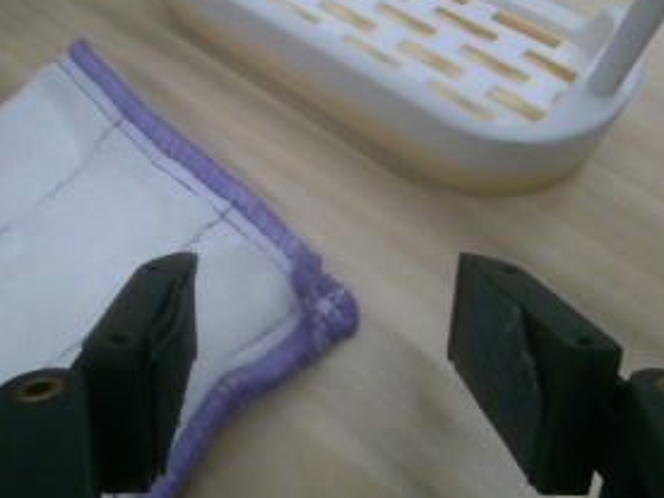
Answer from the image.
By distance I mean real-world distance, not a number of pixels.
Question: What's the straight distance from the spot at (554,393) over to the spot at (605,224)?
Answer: The distance from the spot at (554,393) to the spot at (605,224) is 3.6 in.

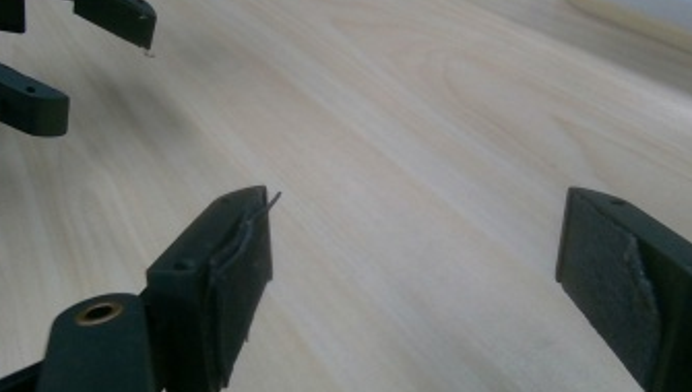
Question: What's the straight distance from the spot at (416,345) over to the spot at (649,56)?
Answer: The distance from the spot at (416,345) to the spot at (649,56) is 7.2 in.

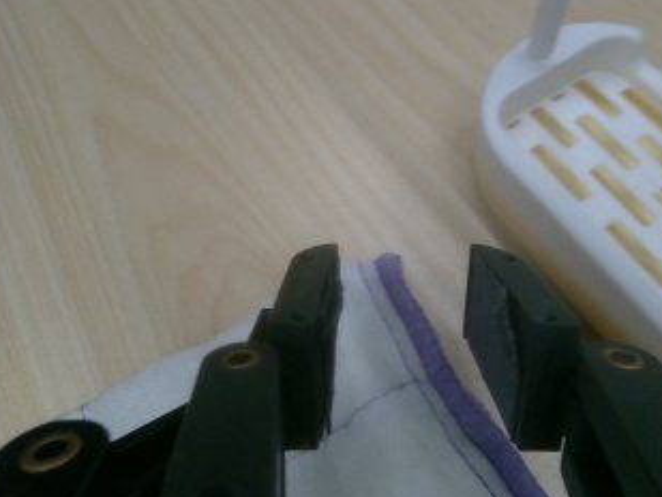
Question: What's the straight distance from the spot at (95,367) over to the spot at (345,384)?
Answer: The distance from the spot at (95,367) to the spot at (345,384) is 3.0 in.

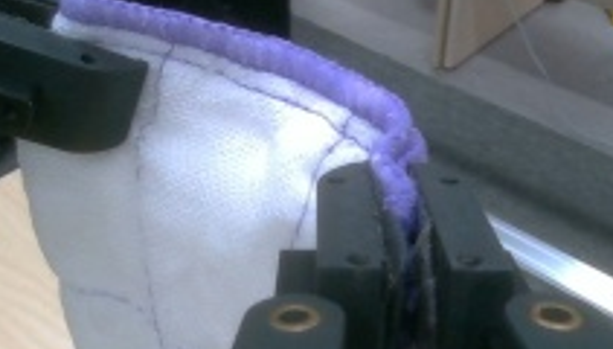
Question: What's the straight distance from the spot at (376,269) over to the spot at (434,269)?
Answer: The distance from the spot at (376,269) to the spot at (434,269) is 0.4 in.

